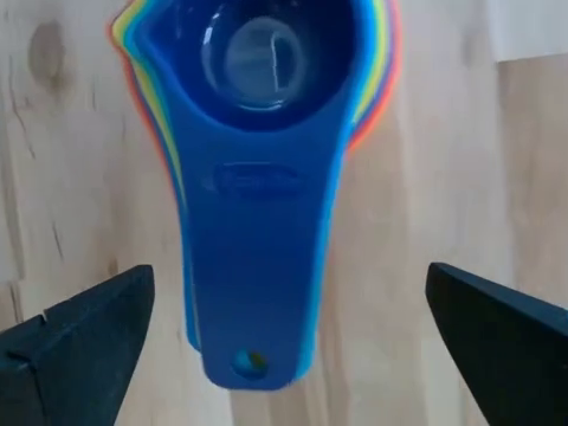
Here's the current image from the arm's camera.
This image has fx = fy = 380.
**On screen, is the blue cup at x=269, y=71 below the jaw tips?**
no

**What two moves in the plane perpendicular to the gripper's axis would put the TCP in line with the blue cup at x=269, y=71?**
left by 0.3 inches, up by 2.2 inches

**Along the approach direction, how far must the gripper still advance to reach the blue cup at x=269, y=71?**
0.6 inches

